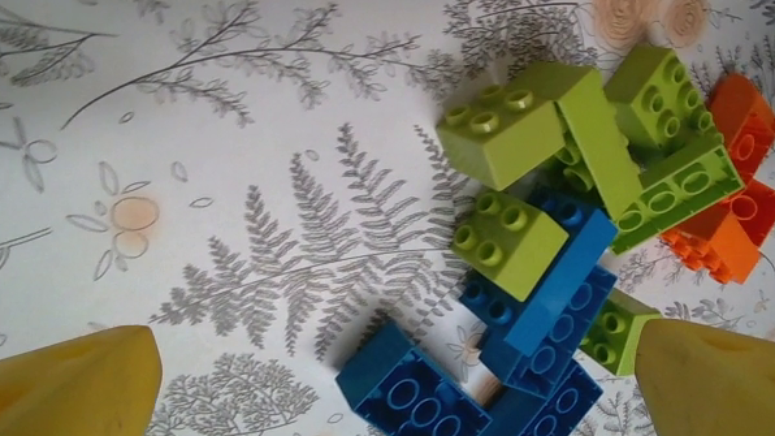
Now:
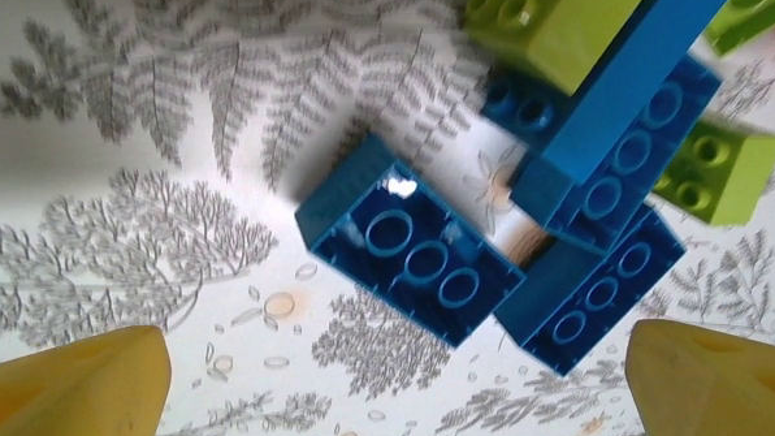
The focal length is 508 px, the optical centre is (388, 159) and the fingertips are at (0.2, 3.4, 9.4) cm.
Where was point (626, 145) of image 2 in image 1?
[557, 323]
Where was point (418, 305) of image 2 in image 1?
out of view
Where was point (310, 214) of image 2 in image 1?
[347, 379]
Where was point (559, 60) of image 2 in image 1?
[515, 285]
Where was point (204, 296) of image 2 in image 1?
out of view
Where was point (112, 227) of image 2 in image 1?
[210, 394]
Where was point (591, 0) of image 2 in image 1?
[532, 250]
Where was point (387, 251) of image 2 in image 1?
[401, 406]
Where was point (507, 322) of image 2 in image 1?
out of view
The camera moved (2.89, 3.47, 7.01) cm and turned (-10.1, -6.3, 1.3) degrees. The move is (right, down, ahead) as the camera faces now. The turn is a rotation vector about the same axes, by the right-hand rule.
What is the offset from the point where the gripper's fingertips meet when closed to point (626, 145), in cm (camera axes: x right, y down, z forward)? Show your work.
In image 1: (557, 323)
Lens distortion: small
Without the rotation = (557, 323) rotated by (10.1, 6.3, -1.3) degrees = (616, 229)
Disparity in y = 229 - 145 = 84 px
Pixels from centre = 229 - 159 = 70 px
Depth = (focal length * move down - pixels from centre * move ahead) / disparity = (508 * 3.47 - 70 * 7.01) / 84 = (1762.76 - 490.7) / 84 = 1272.06 / 84 = 15.1 cm
Right of the camera = (x - centre x) * depth / focal length = (626 - 388) * 15.1 / 508 = 7.1 cm
Down from the camera = (y - centre y) * depth / focal length = (145 - 159) * 15.1 / 508 = -0.4 cm
From the fingertips = (right, down, depth) - fingertips = (7.1, -0.4, 15.1) - (0.2, 3.4, 9.4) = (6.9, -3.8, 5.7) cm
Between the fingers? no
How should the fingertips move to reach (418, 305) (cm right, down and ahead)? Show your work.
In image 1: out of view, so can't triangulate
Estimated depth: about 14.8 cm
Right of the camera = (x - centre x) * depth / focal length = (418 - 388) * 14.8 / 508 = 0.9 cm
Down from the camera = (y - centre y) * depth / focal length = (305 - 159) * 14.8 / 508 = 4.3 cm
From the fingertips = (right, down, depth) - fingertips = (0.9, 4.3, 14.8) - (0.2, 3.4, 9.4) = (0.7, 0.9, 5.4) cm
Between the fingers? no
